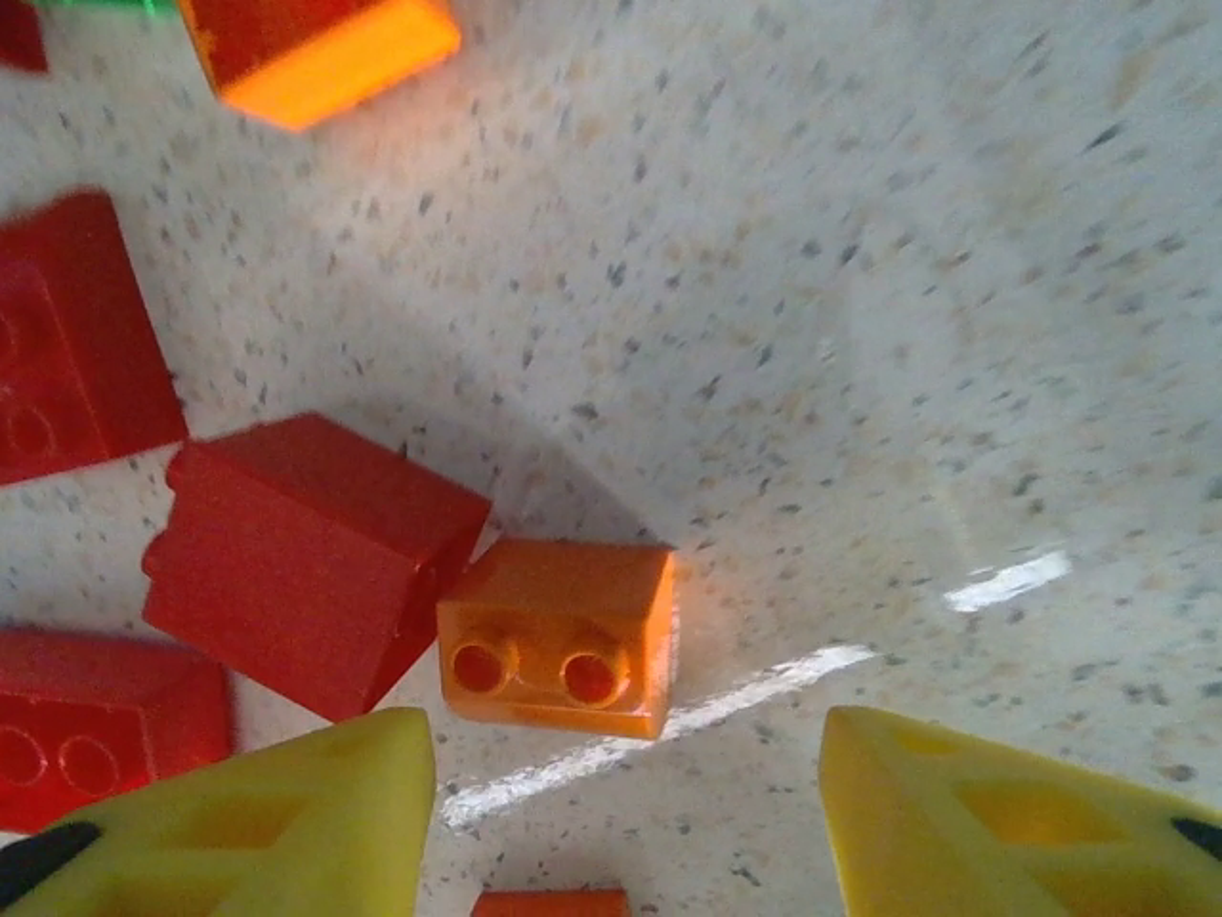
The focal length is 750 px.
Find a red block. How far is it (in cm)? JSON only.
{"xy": [306, 566], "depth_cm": 10.8}
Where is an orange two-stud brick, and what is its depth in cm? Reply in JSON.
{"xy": [562, 635], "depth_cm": 10.5}
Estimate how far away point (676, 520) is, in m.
0.129
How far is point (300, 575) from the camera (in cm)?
10.8
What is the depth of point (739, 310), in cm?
12.0
